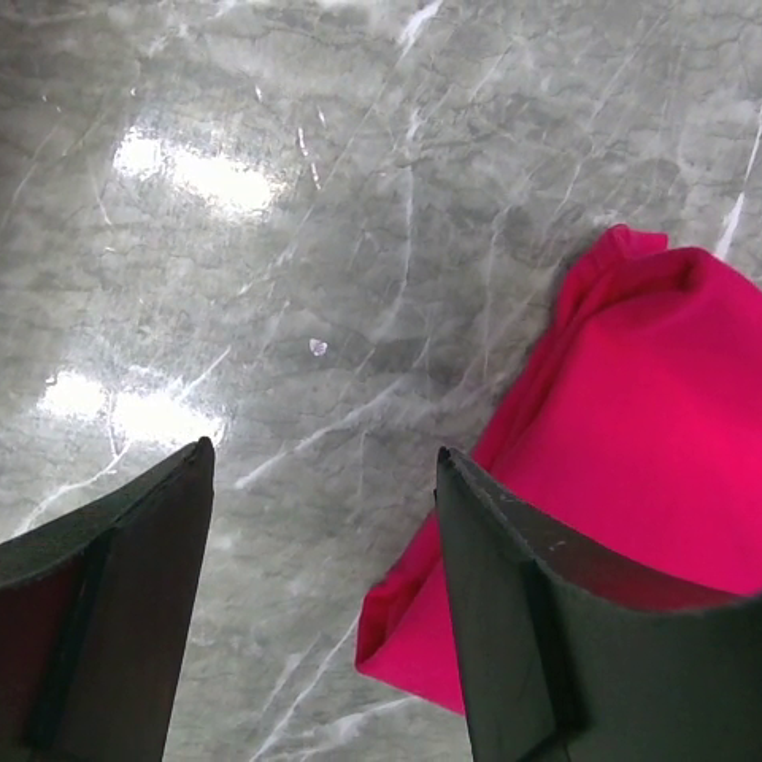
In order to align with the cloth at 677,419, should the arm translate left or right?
right
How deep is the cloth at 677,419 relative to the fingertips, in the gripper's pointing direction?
5.4 cm
